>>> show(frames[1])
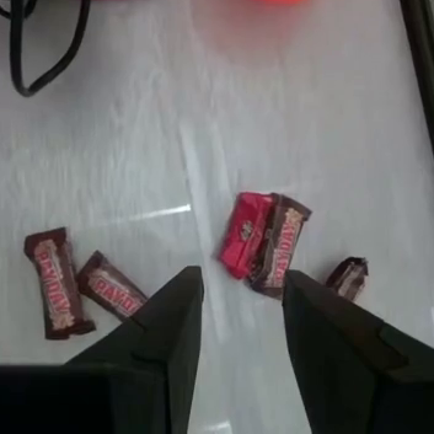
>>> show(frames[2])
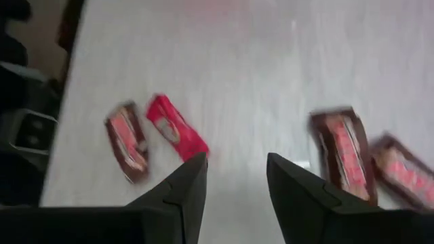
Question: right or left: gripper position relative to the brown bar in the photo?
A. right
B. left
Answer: B

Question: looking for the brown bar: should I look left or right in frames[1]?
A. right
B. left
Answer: B

